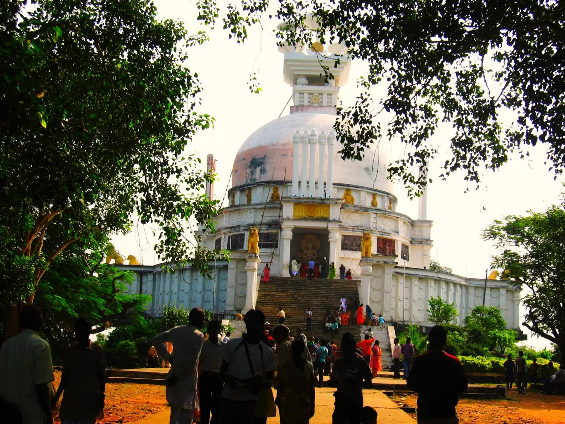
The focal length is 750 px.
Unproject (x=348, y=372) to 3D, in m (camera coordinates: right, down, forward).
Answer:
(0.72, 1.74, 8.20)

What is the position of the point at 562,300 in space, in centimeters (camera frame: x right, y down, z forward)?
(966, 304, 2600)

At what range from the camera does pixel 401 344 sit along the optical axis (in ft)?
93.8

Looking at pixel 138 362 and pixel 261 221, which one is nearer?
pixel 138 362

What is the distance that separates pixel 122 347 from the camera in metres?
26.3

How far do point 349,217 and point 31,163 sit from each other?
3247 centimetres

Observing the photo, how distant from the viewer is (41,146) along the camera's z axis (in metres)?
9.55

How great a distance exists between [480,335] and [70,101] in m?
24.9

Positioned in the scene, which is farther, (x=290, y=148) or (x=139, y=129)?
(x=290, y=148)

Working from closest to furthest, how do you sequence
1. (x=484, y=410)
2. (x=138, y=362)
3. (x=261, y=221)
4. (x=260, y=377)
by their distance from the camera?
(x=260, y=377) → (x=484, y=410) → (x=138, y=362) → (x=261, y=221)

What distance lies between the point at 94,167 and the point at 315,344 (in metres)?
8.87

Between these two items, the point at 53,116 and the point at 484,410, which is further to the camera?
the point at 484,410

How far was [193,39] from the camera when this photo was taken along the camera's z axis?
14242 mm

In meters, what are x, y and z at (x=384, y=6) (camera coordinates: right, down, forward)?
(1.58, -3.18, 11.69)

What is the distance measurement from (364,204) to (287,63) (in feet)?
39.5

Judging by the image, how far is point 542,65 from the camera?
36.6ft

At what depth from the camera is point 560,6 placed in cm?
1067

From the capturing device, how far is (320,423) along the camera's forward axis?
11367mm

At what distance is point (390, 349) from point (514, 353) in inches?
327

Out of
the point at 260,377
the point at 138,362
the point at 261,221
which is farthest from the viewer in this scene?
the point at 261,221

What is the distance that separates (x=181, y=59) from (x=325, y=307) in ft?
60.5

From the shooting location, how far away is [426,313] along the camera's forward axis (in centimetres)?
3891

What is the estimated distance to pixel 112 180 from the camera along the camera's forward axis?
14.6m
